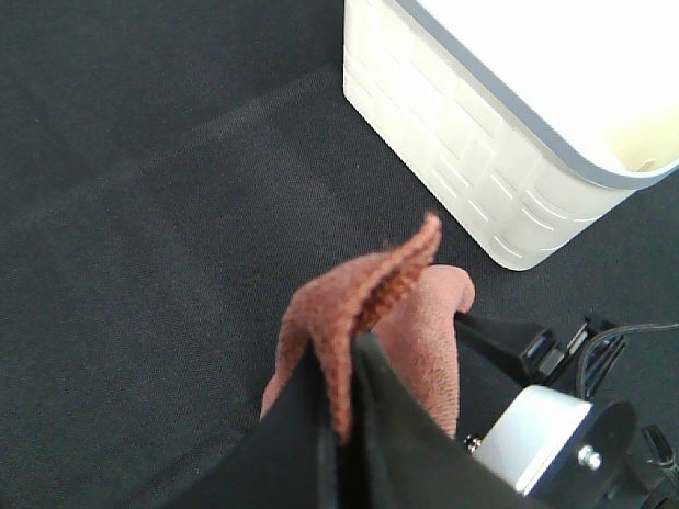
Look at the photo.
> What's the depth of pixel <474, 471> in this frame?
70 mm
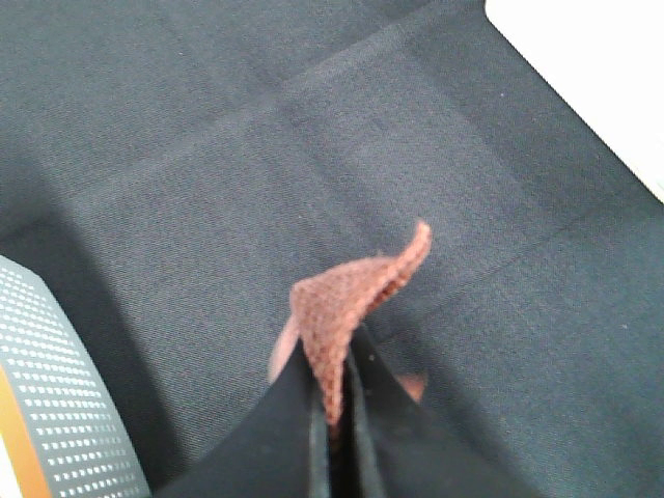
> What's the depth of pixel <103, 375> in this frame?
473 mm
